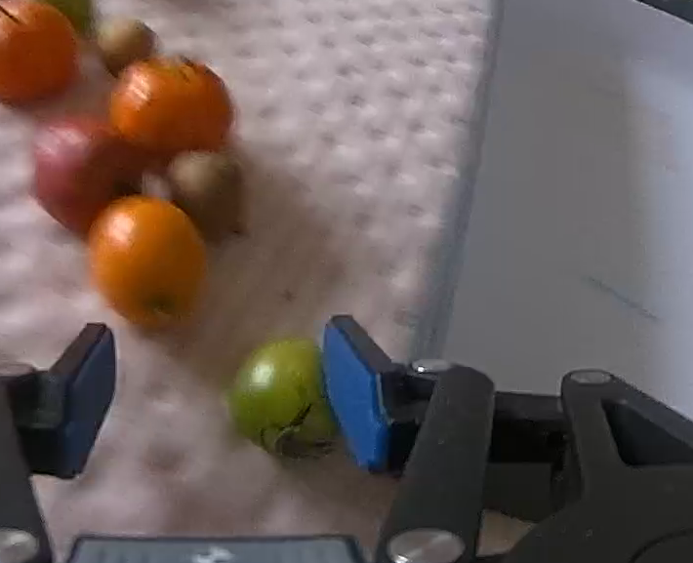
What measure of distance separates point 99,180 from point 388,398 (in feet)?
0.43

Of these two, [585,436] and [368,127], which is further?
[368,127]

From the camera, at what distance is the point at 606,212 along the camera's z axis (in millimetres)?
275

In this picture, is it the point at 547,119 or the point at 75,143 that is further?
the point at 547,119

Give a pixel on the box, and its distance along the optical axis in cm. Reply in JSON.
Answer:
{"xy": [644, 227], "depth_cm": 27.6}

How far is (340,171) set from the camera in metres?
0.26

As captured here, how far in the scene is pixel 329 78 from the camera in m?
0.29

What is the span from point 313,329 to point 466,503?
0.14 m

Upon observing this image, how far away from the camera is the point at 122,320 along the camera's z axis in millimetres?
195

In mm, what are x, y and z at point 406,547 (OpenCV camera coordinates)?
(6, 24, 63)

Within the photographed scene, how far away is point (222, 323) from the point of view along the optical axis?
203 millimetres

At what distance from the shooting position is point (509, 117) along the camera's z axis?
0.988 ft

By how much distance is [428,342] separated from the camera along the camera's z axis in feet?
0.70

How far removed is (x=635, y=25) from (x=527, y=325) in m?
0.23

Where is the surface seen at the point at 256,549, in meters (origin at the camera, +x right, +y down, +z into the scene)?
(-0.007, 0.024, 0.061)

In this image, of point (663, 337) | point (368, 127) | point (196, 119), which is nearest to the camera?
point (196, 119)

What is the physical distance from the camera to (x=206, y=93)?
22.1 cm

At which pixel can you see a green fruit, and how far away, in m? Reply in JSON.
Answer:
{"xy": [283, 398], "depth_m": 0.170}

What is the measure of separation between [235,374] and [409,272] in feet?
0.23
